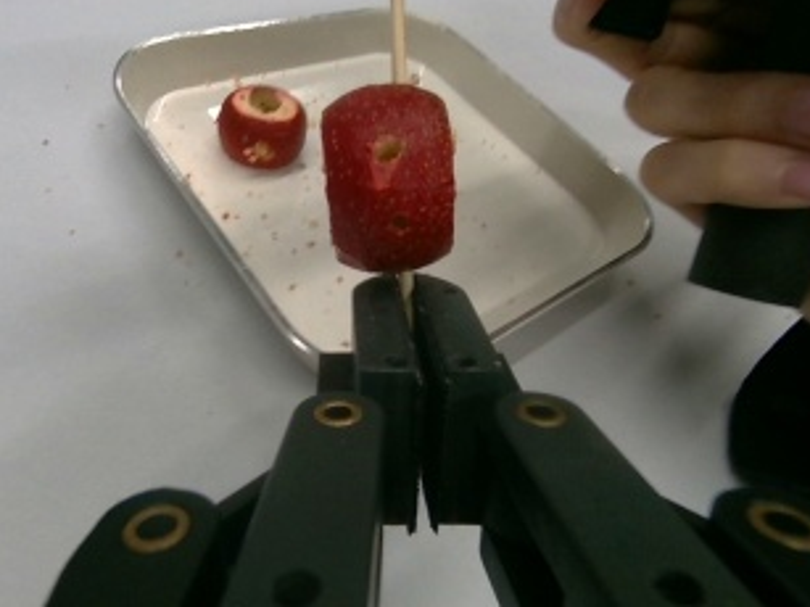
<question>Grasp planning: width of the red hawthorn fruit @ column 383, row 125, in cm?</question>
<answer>1.9 centimeters</answer>
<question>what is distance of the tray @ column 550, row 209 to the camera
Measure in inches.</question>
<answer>8.5 inches</answer>
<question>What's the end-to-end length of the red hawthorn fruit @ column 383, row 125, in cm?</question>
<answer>2.8 centimeters</answer>
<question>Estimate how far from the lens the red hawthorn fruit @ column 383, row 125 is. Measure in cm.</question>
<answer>8.2 centimeters</answer>
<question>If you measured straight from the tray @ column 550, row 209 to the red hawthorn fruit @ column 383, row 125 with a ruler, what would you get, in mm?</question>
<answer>152 millimeters</answer>
